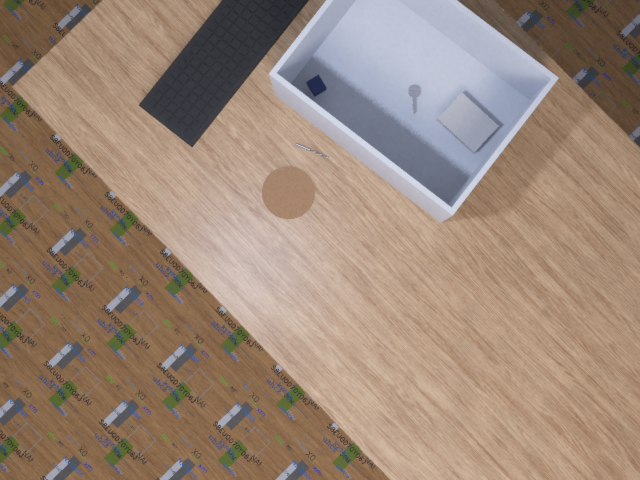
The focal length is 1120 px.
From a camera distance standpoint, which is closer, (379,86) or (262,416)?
(379,86)

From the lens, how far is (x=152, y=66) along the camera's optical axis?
2.160 meters

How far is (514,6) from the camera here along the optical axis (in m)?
3.091

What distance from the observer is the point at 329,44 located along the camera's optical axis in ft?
7.067

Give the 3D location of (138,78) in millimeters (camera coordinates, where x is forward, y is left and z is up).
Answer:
(2159, 350, 311)

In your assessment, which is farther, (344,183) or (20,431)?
(20,431)

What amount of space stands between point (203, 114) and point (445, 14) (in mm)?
493

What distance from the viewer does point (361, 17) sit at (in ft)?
7.071

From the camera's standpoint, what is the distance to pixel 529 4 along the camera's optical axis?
3.091 metres

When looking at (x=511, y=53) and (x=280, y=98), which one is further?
(x=280, y=98)

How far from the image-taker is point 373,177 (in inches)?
84.45

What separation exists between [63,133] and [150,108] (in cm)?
17.7

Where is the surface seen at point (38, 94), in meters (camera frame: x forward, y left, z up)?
(2.160, 0.543, 0.281)

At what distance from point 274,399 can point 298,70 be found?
3.941ft

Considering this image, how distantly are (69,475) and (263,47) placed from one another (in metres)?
1.475

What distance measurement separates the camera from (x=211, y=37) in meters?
2.143

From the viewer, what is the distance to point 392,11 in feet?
7.070

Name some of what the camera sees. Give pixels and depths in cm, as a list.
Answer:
- block (316, 85): 212.1 cm
- keyboard (217, 63): 214.1 cm
